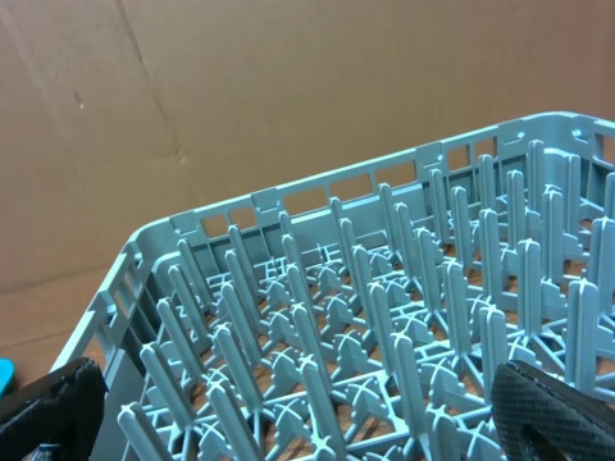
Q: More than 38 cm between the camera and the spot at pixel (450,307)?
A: No.
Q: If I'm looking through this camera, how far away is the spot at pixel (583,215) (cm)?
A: 42.6 cm.
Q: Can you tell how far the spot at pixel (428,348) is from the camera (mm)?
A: 317 mm.
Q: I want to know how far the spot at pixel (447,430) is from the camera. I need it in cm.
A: 23.2 cm.
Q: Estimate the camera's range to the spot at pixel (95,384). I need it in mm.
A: 91 mm.
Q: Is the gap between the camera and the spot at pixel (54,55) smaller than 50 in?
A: Yes.
